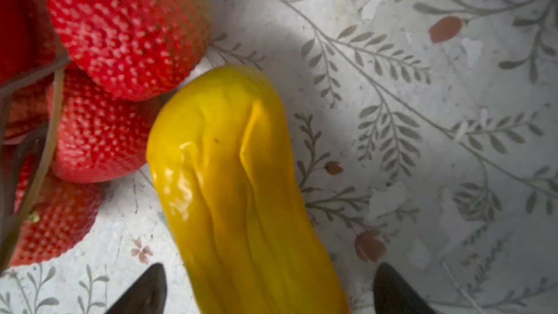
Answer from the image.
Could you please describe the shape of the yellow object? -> It is elongated, with a rounded end and shallow ridges along its length.
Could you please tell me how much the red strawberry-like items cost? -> I'm sorry, but the photo doesn't show what they cost, so I can't tell.
Does the yellow oblong fruit at <253, 214> lie closer than 0.05 meters to the tips of the claw? Write 1 for yes and 0 for no. -> 1
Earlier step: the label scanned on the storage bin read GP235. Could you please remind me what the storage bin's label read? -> It read GP235.
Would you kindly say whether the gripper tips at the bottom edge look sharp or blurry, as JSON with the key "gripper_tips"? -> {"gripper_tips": "blurry"}
